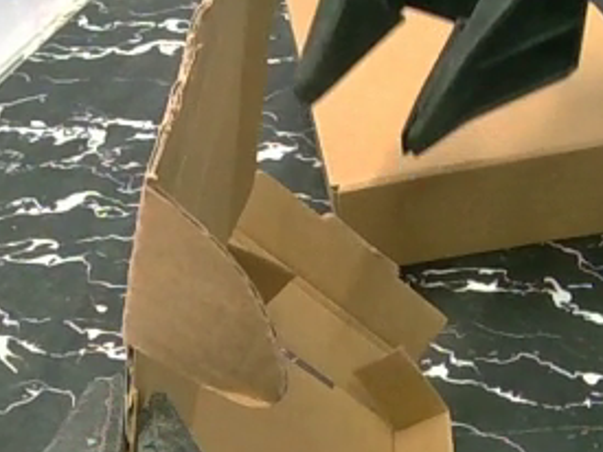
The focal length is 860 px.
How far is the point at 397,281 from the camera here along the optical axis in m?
0.415

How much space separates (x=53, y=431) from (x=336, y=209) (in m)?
0.194

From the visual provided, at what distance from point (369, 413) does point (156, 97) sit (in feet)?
1.264

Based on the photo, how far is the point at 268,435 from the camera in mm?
336

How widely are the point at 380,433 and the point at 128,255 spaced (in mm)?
221

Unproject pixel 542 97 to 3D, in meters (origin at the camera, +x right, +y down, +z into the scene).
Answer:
(0.130, -0.069, 0.512)

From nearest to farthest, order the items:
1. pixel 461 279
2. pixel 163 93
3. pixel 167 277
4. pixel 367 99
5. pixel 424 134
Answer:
pixel 167 277, pixel 424 134, pixel 461 279, pixel 367 99, pixel 163 93

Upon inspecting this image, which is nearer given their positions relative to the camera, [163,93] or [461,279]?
[461,279]

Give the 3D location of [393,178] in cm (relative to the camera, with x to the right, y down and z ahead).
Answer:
(4.6, -2.4, 47.2)

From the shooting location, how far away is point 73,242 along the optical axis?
1.853 ft

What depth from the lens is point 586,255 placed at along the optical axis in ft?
1.639

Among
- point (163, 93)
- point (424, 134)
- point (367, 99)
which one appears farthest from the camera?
point (163, 93)

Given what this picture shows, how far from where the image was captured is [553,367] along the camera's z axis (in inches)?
17.31

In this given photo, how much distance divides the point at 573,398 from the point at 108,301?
0.261 metres

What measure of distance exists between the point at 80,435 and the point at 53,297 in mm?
428

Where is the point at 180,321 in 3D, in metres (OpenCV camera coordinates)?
(-0.018, 0.014, 0.125)

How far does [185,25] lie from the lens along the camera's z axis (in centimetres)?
79.8

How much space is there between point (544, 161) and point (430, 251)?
7.6cm

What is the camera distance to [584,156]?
47.7 cm

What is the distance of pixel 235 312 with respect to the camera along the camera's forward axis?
0.415ft

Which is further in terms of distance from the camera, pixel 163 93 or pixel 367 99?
pixel 163 93

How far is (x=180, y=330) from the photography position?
0.412 feet

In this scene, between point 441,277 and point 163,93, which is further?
point 163,93
